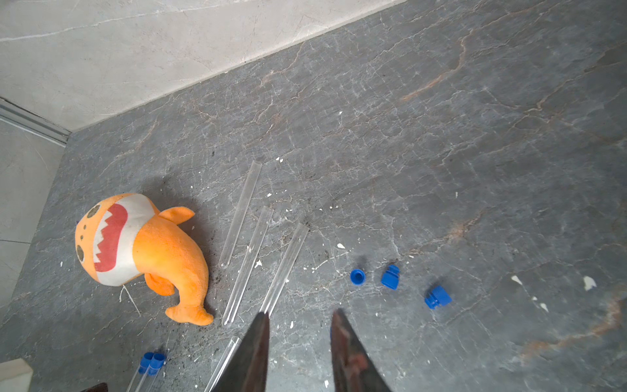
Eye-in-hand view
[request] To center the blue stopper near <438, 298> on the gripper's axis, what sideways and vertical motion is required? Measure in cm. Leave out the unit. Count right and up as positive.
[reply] [12.6, -8.2]
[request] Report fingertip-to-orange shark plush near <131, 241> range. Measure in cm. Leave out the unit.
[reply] 28.1
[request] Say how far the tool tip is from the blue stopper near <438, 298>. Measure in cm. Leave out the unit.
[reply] 17.0
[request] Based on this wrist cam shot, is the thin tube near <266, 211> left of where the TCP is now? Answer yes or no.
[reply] Yes.
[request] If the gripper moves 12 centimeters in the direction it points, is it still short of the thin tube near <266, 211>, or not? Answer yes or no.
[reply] Yes.
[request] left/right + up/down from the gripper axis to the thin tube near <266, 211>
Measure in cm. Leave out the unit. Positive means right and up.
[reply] [-5.1, -6.3]
